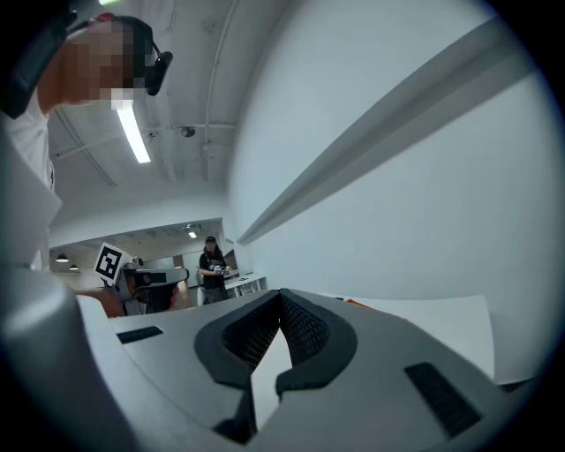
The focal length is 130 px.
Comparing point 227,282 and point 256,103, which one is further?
point 227,282

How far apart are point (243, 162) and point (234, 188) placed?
0.70 metres

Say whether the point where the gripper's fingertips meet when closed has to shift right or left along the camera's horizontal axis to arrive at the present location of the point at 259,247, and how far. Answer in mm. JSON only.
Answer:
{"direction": "left", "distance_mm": 339}

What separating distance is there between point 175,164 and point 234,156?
4.977 feet

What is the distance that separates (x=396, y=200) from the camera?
476mm

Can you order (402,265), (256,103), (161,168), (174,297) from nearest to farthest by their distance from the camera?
(174,297), (402,265), (256,103), (161,168)

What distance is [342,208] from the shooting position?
73.4 centimetres

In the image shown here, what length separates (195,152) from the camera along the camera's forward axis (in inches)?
88.20

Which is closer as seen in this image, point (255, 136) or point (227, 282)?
point (255, 136)

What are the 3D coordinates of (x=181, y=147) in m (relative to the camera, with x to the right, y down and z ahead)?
(-1.885, -1.426, 1.992)

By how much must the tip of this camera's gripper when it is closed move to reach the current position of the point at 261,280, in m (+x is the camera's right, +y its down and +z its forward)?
(-0.333, 0.937, 2.108)

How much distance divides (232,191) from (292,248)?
5.744 feet

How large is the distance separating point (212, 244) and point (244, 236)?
0.57 metres

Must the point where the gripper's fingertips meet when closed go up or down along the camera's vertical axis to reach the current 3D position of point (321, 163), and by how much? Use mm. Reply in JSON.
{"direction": "up", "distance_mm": 384}

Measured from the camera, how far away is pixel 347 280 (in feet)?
2.49

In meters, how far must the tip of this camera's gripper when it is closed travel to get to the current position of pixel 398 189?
0.65

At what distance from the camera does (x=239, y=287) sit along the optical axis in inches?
73.77

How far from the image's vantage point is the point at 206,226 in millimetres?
4583

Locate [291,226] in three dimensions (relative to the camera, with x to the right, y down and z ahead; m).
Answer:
(0.094, 0.028, 1.208)

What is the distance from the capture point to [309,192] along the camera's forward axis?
0.95 meters

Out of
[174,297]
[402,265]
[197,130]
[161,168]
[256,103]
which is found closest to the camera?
[174,297]

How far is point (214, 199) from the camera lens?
297.8 centimetres

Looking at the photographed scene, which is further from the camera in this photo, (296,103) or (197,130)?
(197,130)

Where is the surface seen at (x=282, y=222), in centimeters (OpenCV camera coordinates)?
(0.7, -0.4, 134.6)

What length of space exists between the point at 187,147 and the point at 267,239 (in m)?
2.33

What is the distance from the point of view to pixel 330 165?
733 millimetres

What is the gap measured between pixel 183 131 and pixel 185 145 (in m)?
0.80
